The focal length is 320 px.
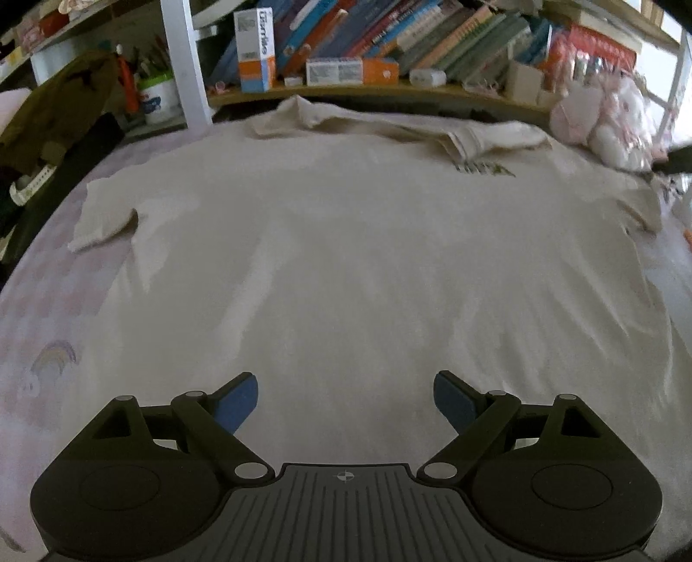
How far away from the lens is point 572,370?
17.0 cm

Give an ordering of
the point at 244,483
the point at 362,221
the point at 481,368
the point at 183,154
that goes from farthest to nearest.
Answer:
the point at 183,154 → the point at 362,221 → the point at 481,368 → the point at 244,483

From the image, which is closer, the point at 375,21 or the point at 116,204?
the point at 116,204

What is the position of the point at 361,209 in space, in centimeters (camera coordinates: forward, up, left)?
(26.9, 7.4, -1.3)

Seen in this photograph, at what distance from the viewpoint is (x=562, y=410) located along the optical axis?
0.07m

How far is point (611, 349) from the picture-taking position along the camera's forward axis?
176mm

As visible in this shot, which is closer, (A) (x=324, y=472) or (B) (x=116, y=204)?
(A) (x=324, y=472)

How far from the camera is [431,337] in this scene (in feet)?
0.62

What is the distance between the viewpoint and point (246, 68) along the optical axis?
0.38 m

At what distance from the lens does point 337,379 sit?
6.90 inches

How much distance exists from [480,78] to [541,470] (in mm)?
605

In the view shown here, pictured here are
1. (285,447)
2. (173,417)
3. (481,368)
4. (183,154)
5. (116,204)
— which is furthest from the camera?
(183,154)

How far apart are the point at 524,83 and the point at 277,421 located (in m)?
0.59

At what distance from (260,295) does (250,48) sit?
39.6 cm

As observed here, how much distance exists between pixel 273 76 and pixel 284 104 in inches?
5.01

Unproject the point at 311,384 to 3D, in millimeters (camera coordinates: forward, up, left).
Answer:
(173, -48, 19)

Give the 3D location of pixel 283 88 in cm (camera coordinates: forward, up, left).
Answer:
(41.9, 32.4, 9.8)

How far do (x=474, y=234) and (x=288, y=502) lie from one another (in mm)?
250

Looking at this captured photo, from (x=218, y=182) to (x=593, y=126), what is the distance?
569 millimetres

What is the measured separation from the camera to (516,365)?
17.6 cm

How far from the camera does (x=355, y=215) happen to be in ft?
0.87

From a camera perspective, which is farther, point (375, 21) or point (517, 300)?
point (375, 21)

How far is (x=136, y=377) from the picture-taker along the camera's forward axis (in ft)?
0.56
